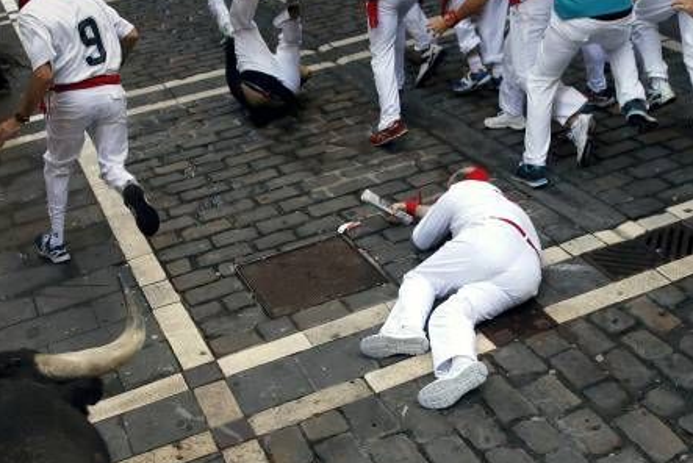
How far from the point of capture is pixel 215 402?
5.46 meters

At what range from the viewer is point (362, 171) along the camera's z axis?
26.6 ft

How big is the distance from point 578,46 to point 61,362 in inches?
199

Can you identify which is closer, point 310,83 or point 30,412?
point 30,412

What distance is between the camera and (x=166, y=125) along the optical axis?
9.55 metres

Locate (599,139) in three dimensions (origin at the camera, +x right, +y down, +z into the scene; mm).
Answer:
(2209, -797, 8140)

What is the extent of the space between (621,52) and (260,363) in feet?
13.4

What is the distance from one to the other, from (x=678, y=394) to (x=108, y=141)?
436 cm

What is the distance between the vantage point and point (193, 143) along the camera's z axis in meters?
9.08

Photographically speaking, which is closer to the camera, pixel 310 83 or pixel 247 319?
pixel 247 319

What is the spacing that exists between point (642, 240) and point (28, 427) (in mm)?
4692

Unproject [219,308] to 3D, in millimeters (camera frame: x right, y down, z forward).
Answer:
(-869, 531, 6383)

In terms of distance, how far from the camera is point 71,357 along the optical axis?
3.68 metres

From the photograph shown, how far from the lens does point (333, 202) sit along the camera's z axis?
25.1 ft

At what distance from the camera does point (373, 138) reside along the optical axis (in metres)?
8.54

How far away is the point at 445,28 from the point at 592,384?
3.57 meters

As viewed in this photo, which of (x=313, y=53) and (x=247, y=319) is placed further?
(x=313, y=53)

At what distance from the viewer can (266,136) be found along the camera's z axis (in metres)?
9.05

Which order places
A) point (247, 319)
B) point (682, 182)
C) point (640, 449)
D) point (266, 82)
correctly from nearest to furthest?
point (640, 449) < point (247, 319) < point (682, 182) < point (266, 82)

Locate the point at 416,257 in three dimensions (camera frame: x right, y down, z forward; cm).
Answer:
(51, 19, 672)

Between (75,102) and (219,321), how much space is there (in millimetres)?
1903

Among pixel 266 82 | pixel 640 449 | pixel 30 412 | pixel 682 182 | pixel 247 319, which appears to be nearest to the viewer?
pixel 30 412

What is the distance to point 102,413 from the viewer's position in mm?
5471
